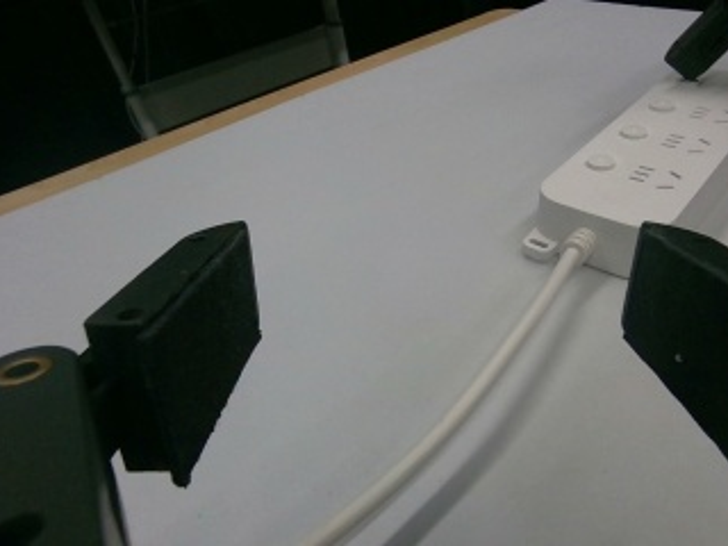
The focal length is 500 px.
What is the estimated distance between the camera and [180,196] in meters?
0.385

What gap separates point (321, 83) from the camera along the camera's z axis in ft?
1.805

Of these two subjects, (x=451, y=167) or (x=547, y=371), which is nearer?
(x=547, y=371)

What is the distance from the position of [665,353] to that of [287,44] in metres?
1.732

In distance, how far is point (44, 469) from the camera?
0.055 m

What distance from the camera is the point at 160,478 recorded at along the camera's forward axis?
0.197 meters

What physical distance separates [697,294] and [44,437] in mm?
98

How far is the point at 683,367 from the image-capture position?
8.5cm

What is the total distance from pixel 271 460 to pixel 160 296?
0.134 meters

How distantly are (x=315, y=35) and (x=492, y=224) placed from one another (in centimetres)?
155.3

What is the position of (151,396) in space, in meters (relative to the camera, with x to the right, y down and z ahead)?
(-0.030, 0.018, 0.074)

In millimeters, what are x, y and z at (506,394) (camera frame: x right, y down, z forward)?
(57, 49, 194)

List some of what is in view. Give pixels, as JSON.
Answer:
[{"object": "cable", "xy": [494, 376]}]

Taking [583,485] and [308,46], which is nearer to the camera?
[583,485]

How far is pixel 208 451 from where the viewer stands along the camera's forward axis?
203 millimetres

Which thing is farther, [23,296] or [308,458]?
[23,296]

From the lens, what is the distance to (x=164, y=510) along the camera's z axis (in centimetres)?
18.6

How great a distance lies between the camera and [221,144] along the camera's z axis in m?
0.453
